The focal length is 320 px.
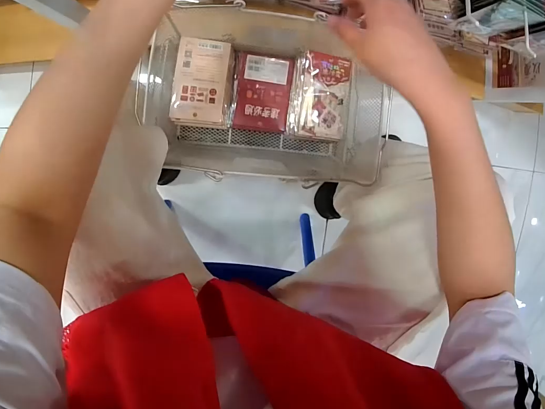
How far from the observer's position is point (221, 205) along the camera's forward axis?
28.49 inches

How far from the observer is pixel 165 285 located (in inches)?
9.62

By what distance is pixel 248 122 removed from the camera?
22.19 inches

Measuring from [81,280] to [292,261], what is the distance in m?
0.587

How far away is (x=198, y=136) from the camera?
56.5cm

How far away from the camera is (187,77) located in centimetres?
49.2

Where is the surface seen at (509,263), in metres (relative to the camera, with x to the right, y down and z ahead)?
(0.210, 0.059, 0.228)

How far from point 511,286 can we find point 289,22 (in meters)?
0.480

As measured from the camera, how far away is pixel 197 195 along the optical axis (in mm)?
708

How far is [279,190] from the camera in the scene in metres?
0.745

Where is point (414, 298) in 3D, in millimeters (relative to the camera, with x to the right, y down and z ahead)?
(151, 104, 315)

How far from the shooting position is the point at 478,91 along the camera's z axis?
67.0 centimetres

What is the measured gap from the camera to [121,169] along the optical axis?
0.275m

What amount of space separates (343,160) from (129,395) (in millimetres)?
531

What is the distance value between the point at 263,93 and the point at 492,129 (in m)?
0.718

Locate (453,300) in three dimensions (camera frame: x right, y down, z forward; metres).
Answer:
(0.173, 0.097, 0.266)
